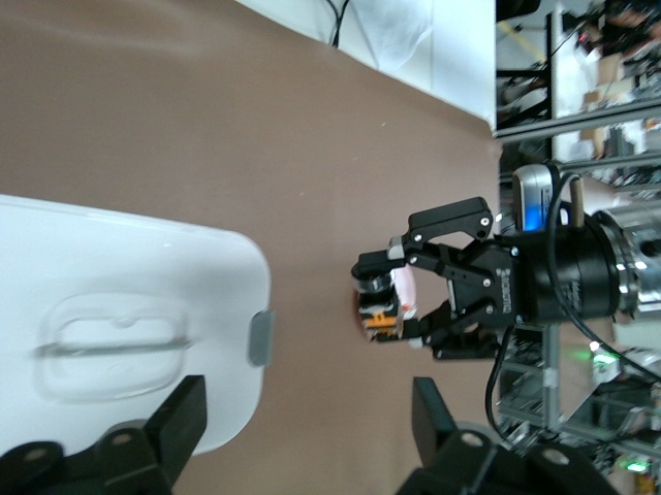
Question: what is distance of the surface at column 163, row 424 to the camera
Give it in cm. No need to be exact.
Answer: Approx. 12 centimetres

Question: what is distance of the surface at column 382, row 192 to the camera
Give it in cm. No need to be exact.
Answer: Approx. 86 centimetres

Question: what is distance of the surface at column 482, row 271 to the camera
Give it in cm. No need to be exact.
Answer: Approx. 30 centimetres

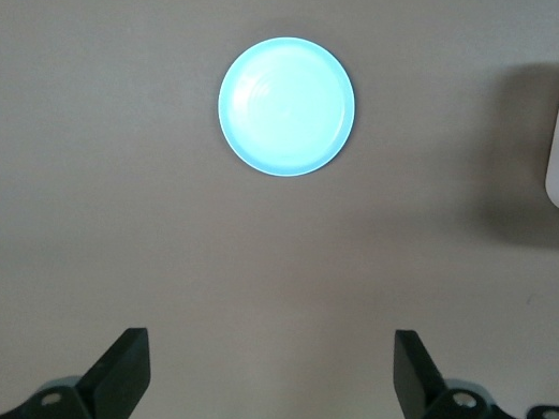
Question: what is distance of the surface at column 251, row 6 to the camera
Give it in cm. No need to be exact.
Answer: Approx. 55 centimetres

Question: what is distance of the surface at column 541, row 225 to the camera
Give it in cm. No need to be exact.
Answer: Approx. 58 centimetres

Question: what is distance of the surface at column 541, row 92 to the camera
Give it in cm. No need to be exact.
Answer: Approx. 54 centimetres

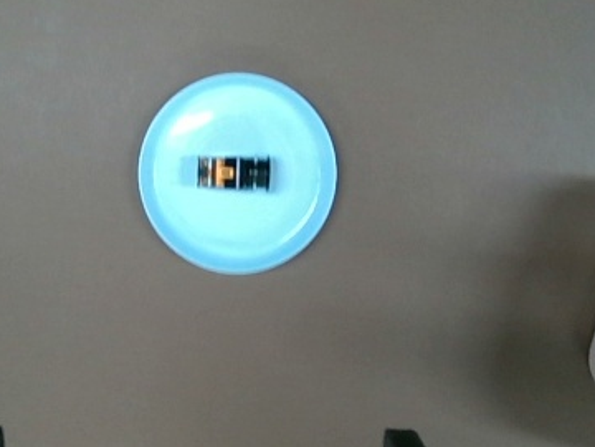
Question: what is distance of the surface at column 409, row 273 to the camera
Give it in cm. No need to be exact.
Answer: Approx. 63 centimetres

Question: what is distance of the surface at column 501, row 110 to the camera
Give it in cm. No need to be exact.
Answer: Approx. 62 centimetres

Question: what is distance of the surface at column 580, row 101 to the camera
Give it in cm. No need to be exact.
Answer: Approx. 62 centimetres

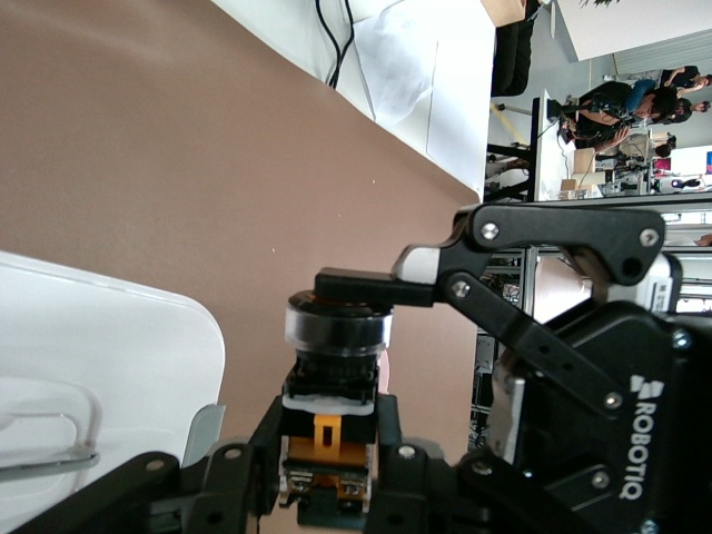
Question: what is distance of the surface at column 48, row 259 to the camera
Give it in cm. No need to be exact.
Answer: Approx. 39 centimetres

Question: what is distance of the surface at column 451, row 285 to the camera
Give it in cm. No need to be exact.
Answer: Approx. 15 centimetres

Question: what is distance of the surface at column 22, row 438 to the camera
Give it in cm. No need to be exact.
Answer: Approx. 26 centimetres

